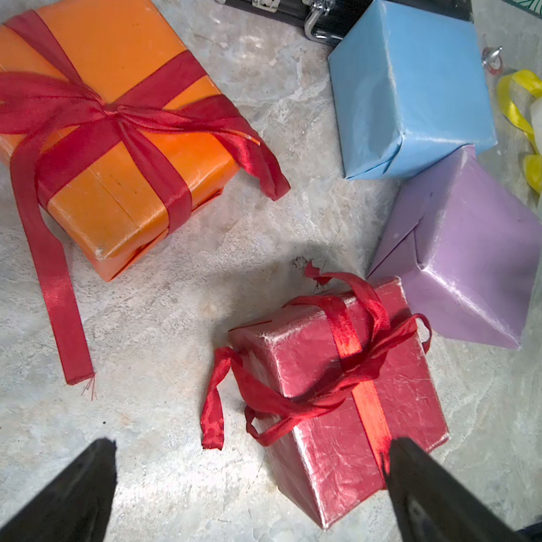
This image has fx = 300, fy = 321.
my fingertips and the orange box at (117,38), less than 6.8 inches apart?
no

The red ribbon at (47,104): how far in front of the fingers, along the direction the hand points?
5.0 inches

fingers to the lilac box at (463,240) how far
10.8 inches

How far left/right must the TCP travel to sit in line with the red ribbon at (47,104)?
left by 4.4 inches

